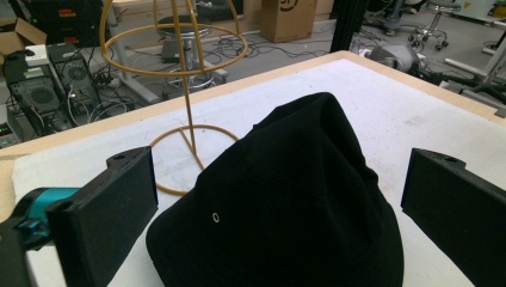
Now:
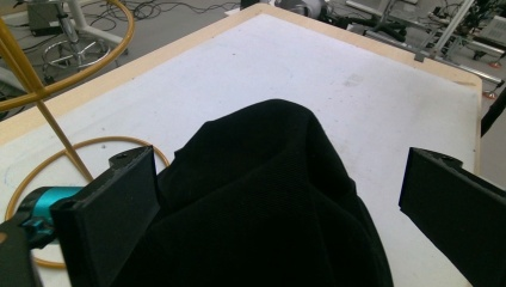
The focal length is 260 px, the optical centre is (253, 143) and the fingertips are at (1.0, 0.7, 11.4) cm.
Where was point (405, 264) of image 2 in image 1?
[420, 266]
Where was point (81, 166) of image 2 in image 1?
[187, 140]
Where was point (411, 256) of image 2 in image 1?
[429, 262]
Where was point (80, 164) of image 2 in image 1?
[187, 139]
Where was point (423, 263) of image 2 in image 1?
[440, 271]
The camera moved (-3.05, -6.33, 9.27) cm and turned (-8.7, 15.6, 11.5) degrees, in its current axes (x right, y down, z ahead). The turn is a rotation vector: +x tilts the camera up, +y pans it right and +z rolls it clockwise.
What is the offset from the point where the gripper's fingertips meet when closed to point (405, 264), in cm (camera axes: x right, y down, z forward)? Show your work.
In image 1: (420, 266)
Lens distortion: small
Without the rotation = (420, 266) rotated by (8.7, -15.6, -11.5) degrees = (342, 186)
Parallax in y = 186 - 264 = -78 px
Pixels from centre = 186 - 143 = 43 px
Depth = (focal length * move down - pixels from centre * move ahead) / parallax = (260 * (-6.33) - 43 * 9.27) / (-78) = (-1645.8 - 398.61) / (-78) = -2044.41 / (-78) = 26.2 cm
Right of the camera ~ 15.4 cm
Down from the camera ~ 12.4 cm
From the fingertips = (right, down, depth) - fingertips = (15.4, 12.4, 26.2) - (1.0, 0.7, 11.4) = (14.4, 11.7, 14.8) cm
Between the fingers? no
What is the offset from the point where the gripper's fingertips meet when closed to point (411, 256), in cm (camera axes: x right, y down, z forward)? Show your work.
In image 1: (429, 262)
Lens distortion: small
Without the rotation = (429, 262) rotated by (8.7, -15.6, -11.5) degrees = (348, 181)
Parallax in y = 181 - 256 = -75 px
Pixels from centre = 181 - 143 = 38 px
Depth = (focal length * move down - pixels from centre * move ahead) / parallax = (260 * (-6.33) - 38 * 9.27) / (-75) = (-1645.8 - 352.26) / (-75) = -1998.06 / (-75) = 26.6 cm
Right of the camera ~ 16.3 cm
Down from the camera ~ 11.7 cm
From the fingertips = (right, down, depth) - fingertips = (16.3, 11.7, 26.6) - (1.0, 0.7, 11.4) = (15.3, 11.0, 15.2) cm
Between the fingers? no
